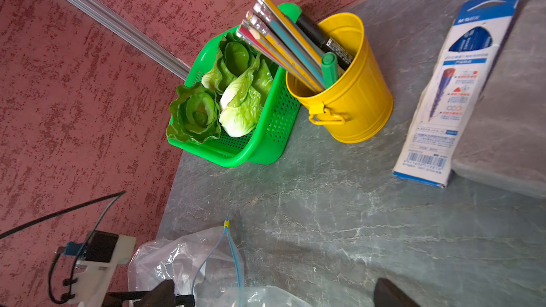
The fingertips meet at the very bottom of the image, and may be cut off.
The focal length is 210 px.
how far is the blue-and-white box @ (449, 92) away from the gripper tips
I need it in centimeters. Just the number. 26.4
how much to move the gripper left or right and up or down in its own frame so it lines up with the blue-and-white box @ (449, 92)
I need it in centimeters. 18.9 to the right, then 6.4 up
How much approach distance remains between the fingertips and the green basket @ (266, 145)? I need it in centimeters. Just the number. 25.5
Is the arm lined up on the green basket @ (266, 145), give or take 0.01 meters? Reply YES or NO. NO.
